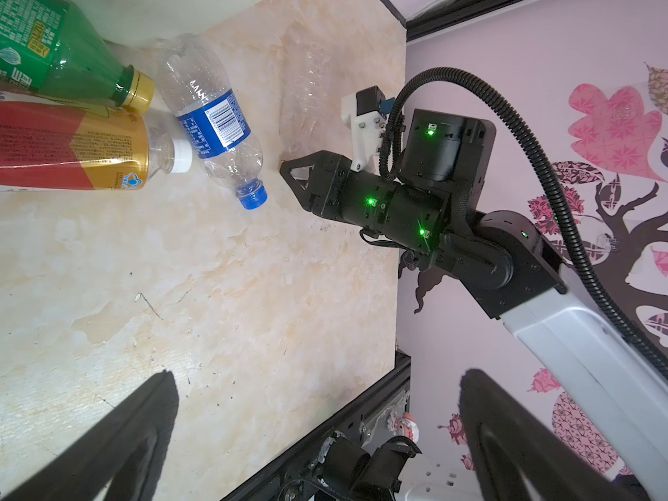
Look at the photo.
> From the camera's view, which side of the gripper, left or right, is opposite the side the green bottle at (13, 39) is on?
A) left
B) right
B
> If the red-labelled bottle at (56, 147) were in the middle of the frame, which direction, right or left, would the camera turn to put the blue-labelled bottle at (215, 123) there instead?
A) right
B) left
A
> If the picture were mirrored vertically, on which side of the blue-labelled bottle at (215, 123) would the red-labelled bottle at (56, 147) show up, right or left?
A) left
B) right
A
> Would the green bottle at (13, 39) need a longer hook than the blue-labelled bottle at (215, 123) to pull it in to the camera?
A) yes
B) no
B
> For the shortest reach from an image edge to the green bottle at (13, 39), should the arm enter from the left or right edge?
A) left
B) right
A
